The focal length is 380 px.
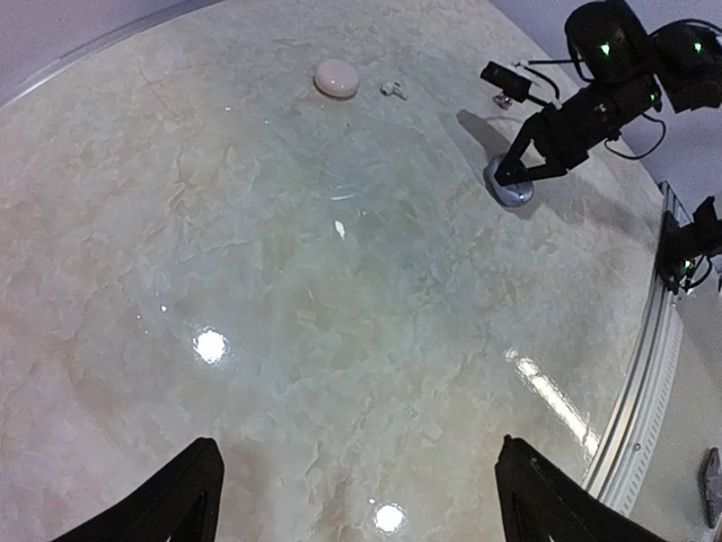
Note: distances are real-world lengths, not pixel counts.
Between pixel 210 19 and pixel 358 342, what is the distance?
397mm

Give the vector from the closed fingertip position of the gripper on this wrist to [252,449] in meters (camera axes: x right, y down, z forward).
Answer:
(-0.076, 0.079, 0.154)

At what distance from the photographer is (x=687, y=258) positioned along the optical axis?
512 mm

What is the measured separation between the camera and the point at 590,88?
1.012ft

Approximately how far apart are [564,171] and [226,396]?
1.194 ft

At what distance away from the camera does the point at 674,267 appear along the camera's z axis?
52.3cm

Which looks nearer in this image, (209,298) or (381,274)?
(209,298)

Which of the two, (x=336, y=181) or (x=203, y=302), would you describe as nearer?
(x=203, y=302)

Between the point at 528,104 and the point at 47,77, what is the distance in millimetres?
638

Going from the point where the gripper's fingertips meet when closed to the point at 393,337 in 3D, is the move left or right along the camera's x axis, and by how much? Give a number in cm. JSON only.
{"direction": "right", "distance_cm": 2.9}

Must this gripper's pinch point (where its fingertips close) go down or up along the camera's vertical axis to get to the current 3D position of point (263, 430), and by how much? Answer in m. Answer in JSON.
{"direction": "down", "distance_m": 0.066}

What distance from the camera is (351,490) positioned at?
258 millimetres

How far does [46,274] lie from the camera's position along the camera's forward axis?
0.23 metres

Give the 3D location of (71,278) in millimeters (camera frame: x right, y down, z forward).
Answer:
(-219, 10, 237)

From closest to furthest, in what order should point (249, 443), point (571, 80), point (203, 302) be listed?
1. point (249, 443)
2. point (203, 302)
3. point (571, 80)

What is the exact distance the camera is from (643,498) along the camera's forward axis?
1.156 ft

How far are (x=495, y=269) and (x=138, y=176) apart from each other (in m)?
0.35

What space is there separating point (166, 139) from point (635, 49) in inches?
16.96

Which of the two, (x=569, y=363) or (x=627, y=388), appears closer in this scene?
(x=569, y=363)

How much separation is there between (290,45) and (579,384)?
50.7 centimetres

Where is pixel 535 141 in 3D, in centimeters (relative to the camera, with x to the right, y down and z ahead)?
(18.0, -12.5, 34.7)

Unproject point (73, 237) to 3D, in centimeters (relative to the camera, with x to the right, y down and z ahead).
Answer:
(-22.5, -2.2, 24.7)

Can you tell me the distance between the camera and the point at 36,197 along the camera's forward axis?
24.3 cm

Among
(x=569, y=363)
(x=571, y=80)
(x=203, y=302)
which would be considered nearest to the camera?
(x=203, y=302)

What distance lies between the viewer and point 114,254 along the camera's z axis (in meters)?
0.26

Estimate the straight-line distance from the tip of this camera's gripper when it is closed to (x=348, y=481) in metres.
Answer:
0.20

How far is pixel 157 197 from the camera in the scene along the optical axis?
11.13 inches
